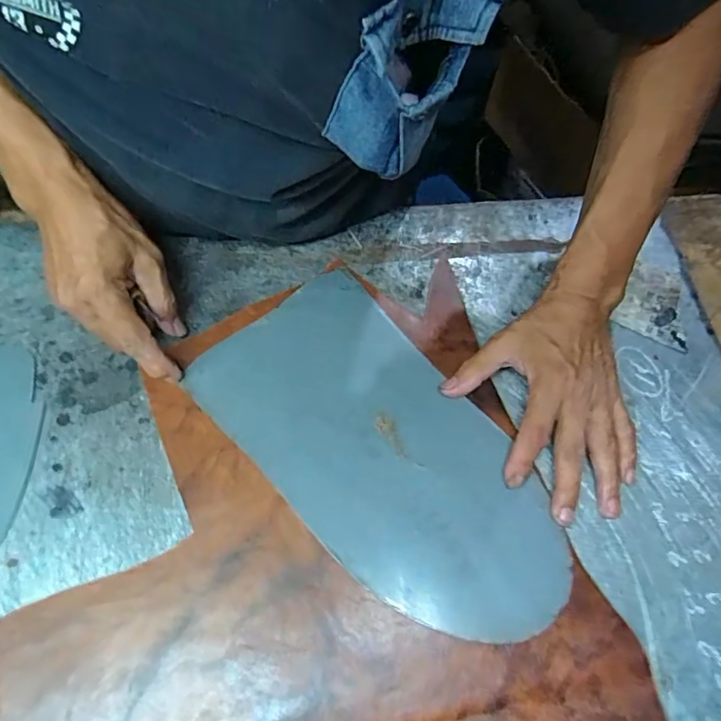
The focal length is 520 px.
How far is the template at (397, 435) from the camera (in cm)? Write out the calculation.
Endpoints: (252, 323), (547, 628)
True size ≈ 31.2 cm
Size in the image = √((547 - 252)² + (628 - 323)²) = 424 px
Distance = focal length × true size / size in the image = 520 × 31.2 / 424 = 38.3 cm
